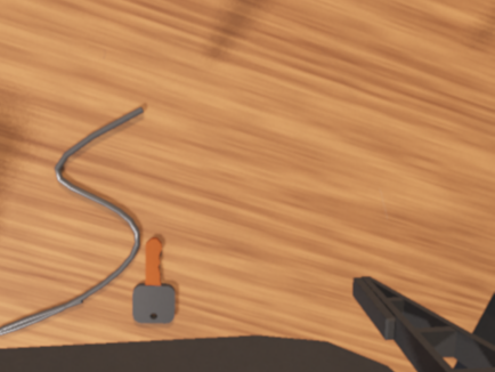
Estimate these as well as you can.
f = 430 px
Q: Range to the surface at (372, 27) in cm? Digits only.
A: 20.2
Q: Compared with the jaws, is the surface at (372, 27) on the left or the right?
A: right
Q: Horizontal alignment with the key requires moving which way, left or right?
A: left
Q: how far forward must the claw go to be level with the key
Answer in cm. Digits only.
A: 9.9
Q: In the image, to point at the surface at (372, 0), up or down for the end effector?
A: up
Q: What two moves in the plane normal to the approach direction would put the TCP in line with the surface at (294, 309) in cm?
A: right by 6.1 / down by 6.3
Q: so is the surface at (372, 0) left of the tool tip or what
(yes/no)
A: No
